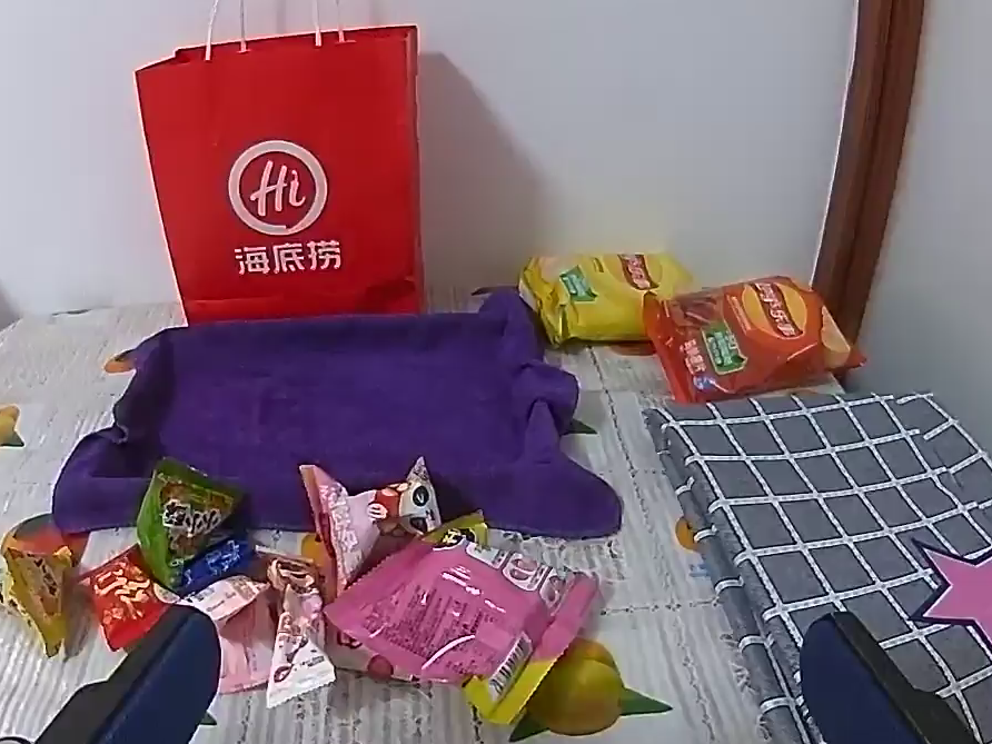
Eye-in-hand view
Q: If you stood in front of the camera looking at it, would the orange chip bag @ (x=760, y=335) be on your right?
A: No.
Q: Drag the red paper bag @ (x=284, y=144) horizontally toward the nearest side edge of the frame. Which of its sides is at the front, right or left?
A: Left.
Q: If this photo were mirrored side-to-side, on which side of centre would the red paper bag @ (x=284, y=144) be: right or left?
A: Right.
